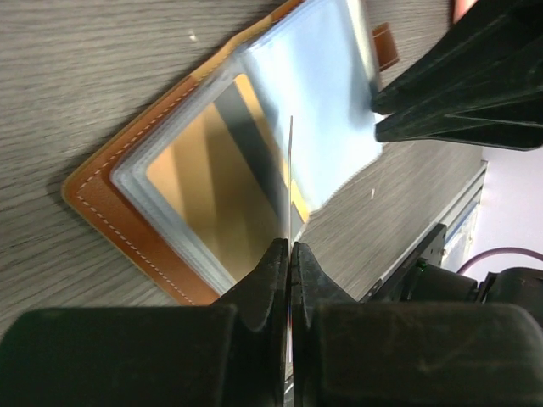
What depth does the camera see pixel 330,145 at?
7.2 in.
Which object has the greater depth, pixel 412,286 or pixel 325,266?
Pixel 412,286.
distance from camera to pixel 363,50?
6.9 in.
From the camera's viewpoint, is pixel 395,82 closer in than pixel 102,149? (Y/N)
N.
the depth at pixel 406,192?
13.0 in.
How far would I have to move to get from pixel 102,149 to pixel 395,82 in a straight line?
5.2 in.
